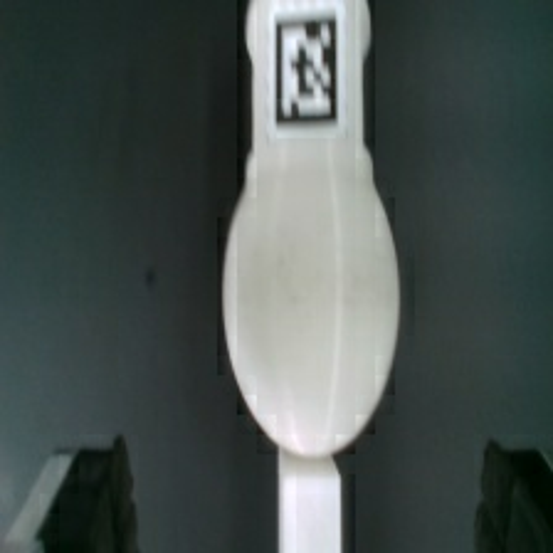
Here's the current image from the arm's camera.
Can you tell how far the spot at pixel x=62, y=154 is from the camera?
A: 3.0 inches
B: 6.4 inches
B
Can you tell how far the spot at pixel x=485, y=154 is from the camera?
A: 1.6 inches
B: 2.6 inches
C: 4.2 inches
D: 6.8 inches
D
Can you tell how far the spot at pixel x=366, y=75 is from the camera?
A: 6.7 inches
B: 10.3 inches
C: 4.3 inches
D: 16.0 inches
A
